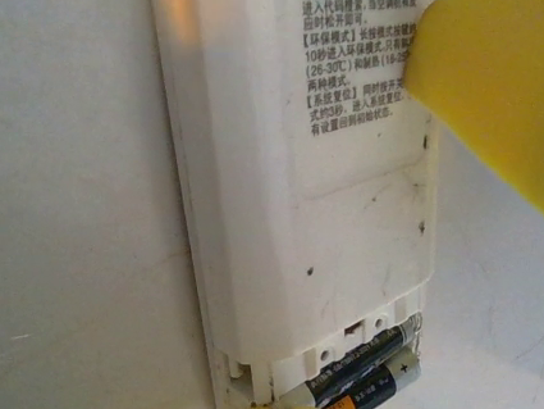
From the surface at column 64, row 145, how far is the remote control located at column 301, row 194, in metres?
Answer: Around 0.035 m.
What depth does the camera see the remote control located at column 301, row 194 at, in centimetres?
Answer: Roughly 7.8 cm.
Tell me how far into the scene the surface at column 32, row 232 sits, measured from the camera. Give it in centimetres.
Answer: Maybe 7.0 cm.
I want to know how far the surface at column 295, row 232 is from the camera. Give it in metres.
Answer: Around 0.079 m.
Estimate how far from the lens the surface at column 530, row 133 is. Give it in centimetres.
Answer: 6.3 cm or so.
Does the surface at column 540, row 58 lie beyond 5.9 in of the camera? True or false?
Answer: False
